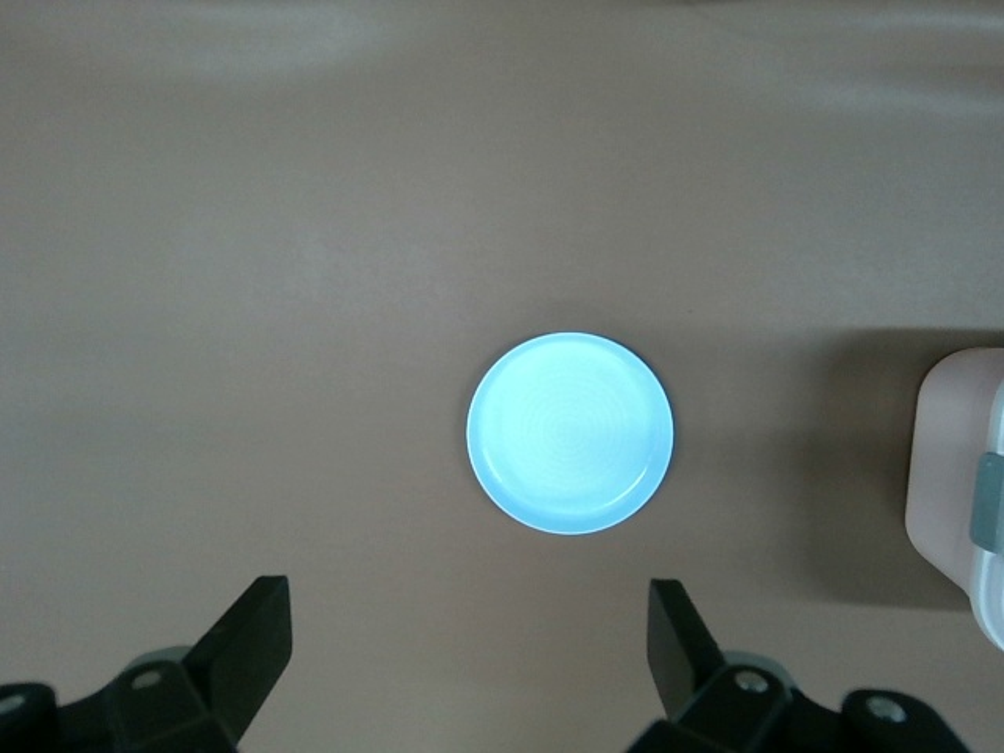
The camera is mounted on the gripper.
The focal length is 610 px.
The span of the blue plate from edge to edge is 18.6 cm.
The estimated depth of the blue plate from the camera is 56.2 cm.
